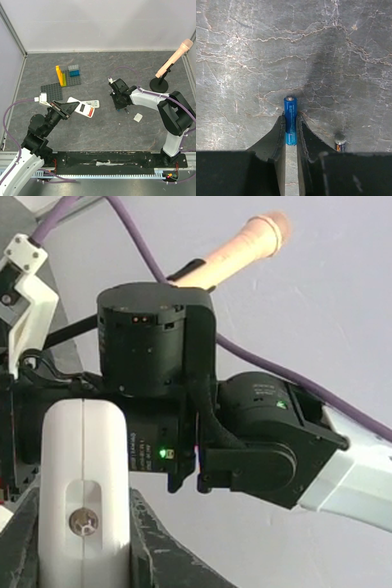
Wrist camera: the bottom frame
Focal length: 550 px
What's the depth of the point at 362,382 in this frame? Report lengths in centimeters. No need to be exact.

I'd estimate 85 cm.

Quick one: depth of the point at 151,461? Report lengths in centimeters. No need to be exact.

Roughly 35 cm from the viewpoint.

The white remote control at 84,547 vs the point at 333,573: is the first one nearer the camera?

Yes.

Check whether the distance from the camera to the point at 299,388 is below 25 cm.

No.

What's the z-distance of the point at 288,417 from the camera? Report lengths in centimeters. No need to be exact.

Somewhere near 35 cm.

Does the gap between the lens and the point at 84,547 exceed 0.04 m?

Yes.

